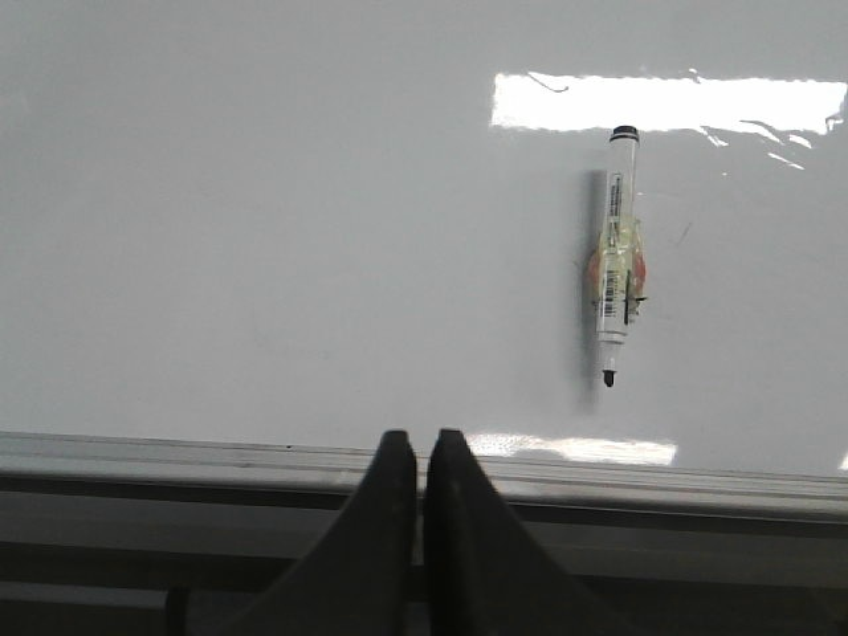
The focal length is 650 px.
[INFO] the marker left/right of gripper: right
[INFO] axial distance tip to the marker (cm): 21
